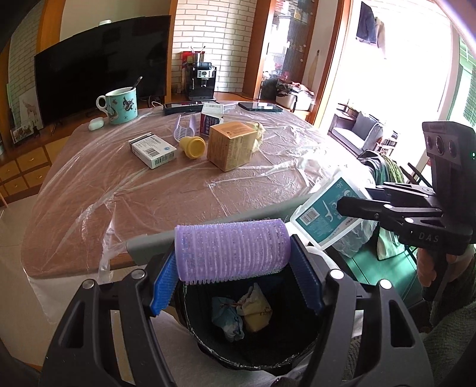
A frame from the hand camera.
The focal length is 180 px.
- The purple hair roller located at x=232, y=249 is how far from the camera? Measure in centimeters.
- 9.7cm
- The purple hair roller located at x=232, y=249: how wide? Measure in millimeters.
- 35mm
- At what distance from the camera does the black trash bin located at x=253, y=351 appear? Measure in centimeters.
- 26.1cm
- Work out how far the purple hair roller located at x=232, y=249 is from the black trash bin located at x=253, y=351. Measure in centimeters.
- 32.8cm
